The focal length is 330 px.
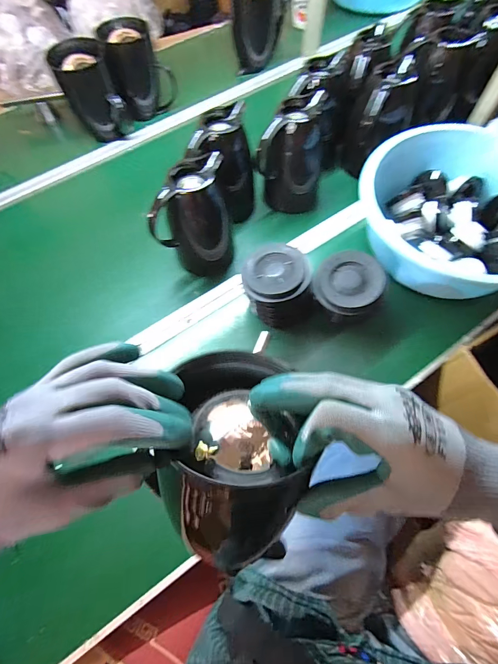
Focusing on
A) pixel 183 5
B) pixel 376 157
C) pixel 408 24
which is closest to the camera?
pixel 376 157

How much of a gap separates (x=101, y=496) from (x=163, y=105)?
102.3 cm

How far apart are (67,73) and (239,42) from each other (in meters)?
0.489

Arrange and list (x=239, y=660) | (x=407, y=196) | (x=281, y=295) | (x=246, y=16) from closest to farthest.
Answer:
(x=239, y=660) → (x=281, y=295) → (x=407, y=196) → (x=246, y=16)

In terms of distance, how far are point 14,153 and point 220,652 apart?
118.0 cm

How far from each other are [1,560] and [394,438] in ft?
1.996

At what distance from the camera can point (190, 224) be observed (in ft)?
1.945

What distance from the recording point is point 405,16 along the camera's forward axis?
29.88 inches

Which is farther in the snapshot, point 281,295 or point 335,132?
point 335,132

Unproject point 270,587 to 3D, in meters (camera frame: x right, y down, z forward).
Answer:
(0.026, 0.306, 0.400)

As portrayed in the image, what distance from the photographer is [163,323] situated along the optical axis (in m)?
0.634

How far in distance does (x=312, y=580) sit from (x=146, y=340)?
440 mm

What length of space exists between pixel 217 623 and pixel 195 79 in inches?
46.04

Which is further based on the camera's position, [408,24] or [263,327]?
[408,24]

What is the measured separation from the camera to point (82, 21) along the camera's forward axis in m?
1.365

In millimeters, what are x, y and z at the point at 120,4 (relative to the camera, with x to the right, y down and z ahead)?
(-478, -1216, 1239)

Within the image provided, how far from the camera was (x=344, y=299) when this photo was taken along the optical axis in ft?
1.904

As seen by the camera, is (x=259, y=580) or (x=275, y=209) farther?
(x=275, y=209)

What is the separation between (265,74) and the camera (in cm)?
93.3

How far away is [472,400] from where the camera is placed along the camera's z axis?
566 millimetres

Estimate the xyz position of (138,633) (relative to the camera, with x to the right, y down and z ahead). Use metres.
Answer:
(-0.162, 0.442, 0.490)

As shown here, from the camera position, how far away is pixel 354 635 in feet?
1.344

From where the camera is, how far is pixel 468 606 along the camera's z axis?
396 mm
